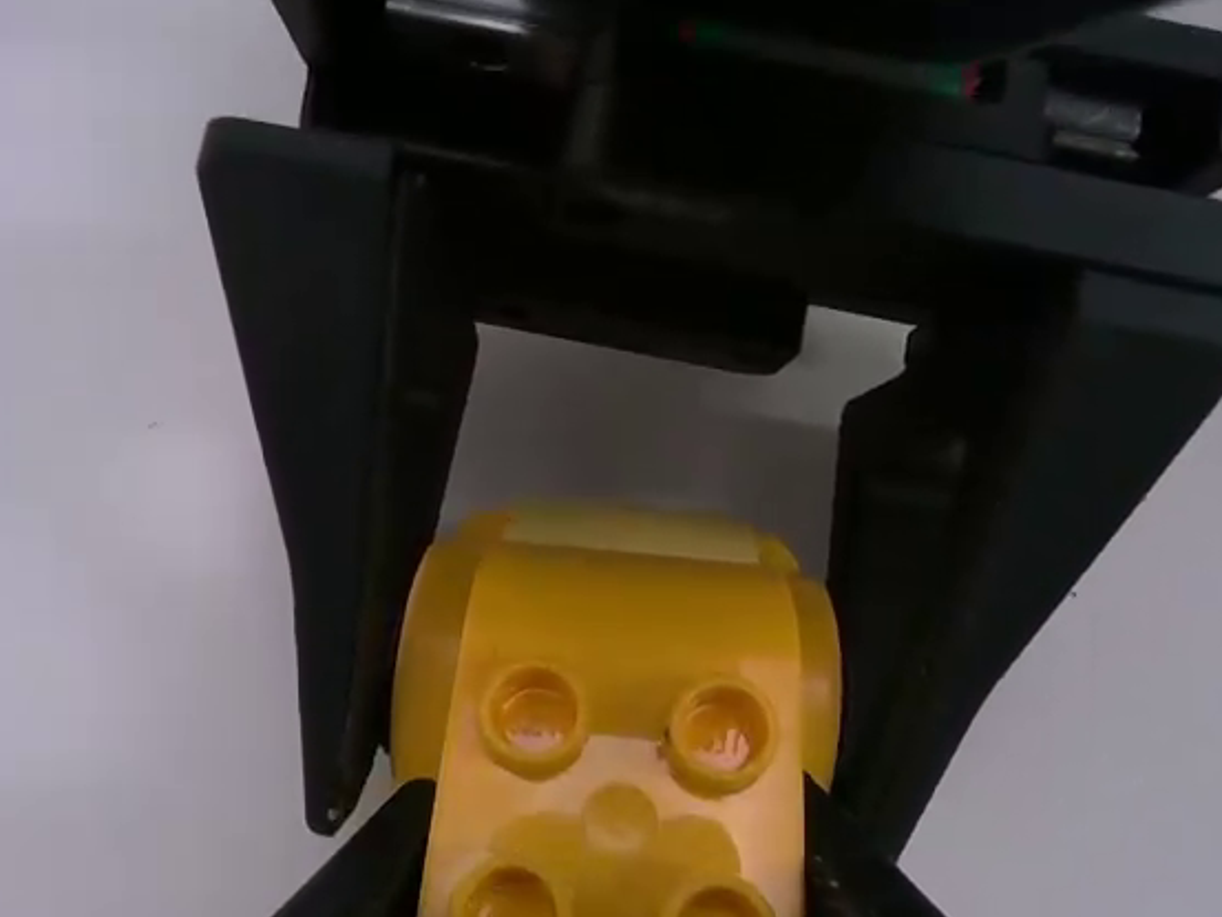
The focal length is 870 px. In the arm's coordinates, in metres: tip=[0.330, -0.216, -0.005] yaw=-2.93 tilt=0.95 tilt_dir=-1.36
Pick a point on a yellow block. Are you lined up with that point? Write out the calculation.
Yellow block: at (619, 701)
Going straight down, the gripper lands at: (604, 822)
Error right in the picture: about 0.002 m
Error up in the picture: about 0.008 m
Picture right, in the arm's axes = (cos(yaw), sin(yaw)) = (cos(-2.93), sin(-2.93)) = (-0.978, -0.210)
Picture up, in the arm's axes = (-sin(yaw), cos(yaw)) = (0.210, -0.978)
Move = error right * picture right + error up * picture up = 0.002 * (-0.978, -0.210) + 0.008 * (0.210, -0.978) = (0.000, -0.008) m
Goal = tip + move = (0.330, -0.216) + (0.000, -0.008) = (0.330, -0.224) m
Distance to move = sqrt(0.000^2 + (-0.008)^2) = 0.008 m
Lined up (within 0.02 m)? 0.008 < 0.02, so yes
